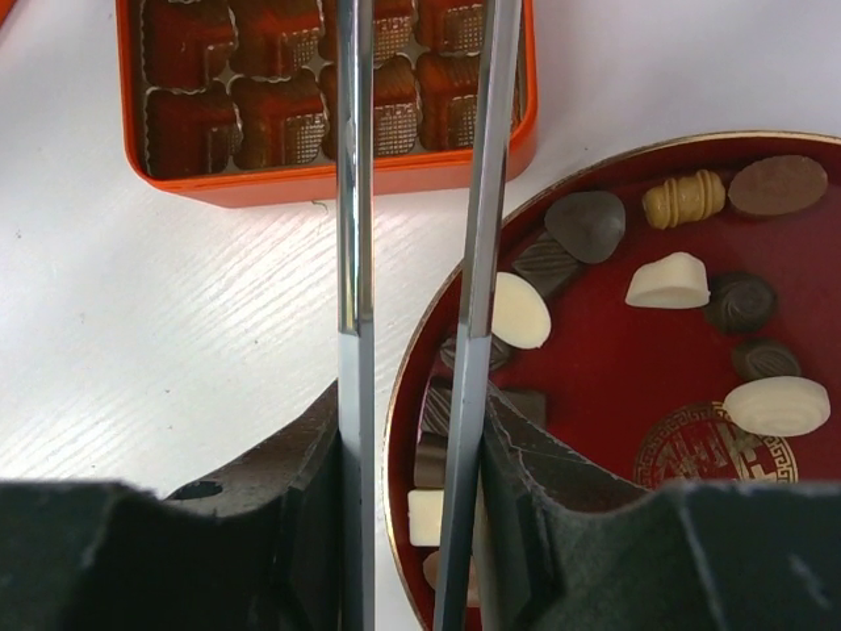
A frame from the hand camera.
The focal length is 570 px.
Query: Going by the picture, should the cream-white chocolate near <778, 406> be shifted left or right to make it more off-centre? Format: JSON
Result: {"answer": "right"}
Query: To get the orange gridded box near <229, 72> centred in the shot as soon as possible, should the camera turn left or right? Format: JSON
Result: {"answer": "left"}
